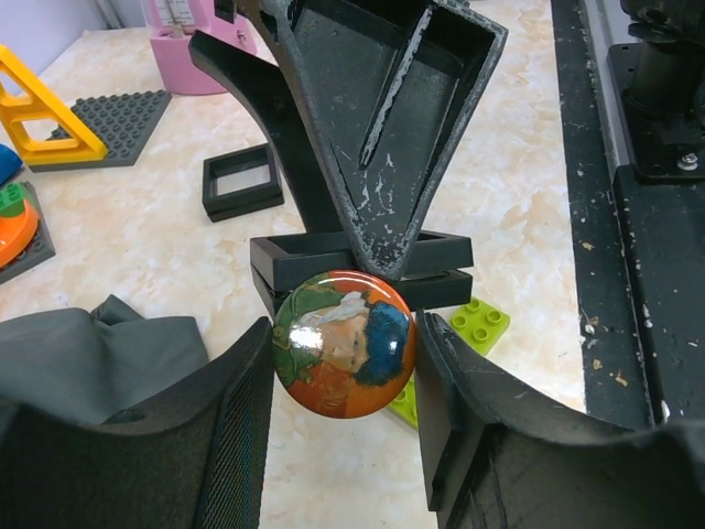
I want to know how far the surface at <104, 403> is from the camera. 274 mm
Is the surface at <704, 293> located more distant from the camera compared to the surface at <55, 280>? Answer yes or no. no
Quick one: the surface at <346, 34> nearer the lens than the surface at <122, 429>? Answer yes or no. no
Distance between the surface at <346, 34> and the surface at <104, 403> please 246 mm
